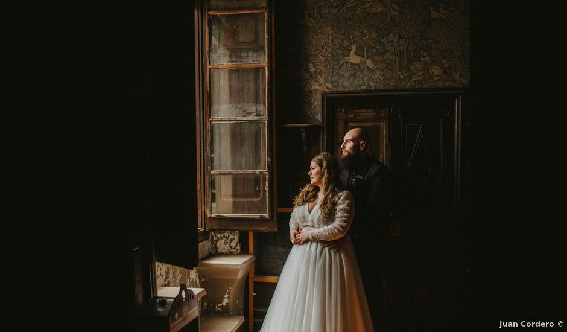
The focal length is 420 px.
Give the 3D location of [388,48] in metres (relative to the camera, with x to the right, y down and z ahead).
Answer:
(0.88, -0.99, 3.49)

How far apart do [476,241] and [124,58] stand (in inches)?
44.1

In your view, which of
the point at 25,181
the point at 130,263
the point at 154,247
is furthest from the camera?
the point at 154,247

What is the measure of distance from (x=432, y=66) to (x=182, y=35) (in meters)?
2.38

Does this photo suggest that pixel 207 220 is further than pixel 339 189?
Yes

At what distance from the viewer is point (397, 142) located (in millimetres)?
3492

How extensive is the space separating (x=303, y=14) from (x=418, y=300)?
2630 millimetres

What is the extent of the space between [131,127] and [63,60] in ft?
0.99

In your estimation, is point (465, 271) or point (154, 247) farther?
point (465, 271)

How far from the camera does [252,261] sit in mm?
3555

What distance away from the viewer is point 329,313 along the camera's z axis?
8.66 ft

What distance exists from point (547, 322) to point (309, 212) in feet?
6.27

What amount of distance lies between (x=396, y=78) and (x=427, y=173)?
84cm

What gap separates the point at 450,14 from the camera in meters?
3.41

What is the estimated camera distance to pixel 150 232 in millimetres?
1662

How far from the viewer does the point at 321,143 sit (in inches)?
140

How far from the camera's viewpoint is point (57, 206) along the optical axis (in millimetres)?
1031

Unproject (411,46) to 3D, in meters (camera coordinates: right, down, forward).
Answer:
(1.07, -0.99, 3.46)

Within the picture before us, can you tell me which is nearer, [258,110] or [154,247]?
[154,247]

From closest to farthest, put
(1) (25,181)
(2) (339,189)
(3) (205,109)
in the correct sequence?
(1) (25,181)
(2) (339,189)
(3) (205,109)

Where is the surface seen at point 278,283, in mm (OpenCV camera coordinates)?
(-32, 836, 2959)

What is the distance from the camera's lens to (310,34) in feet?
11.8

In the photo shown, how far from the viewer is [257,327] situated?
364 cm
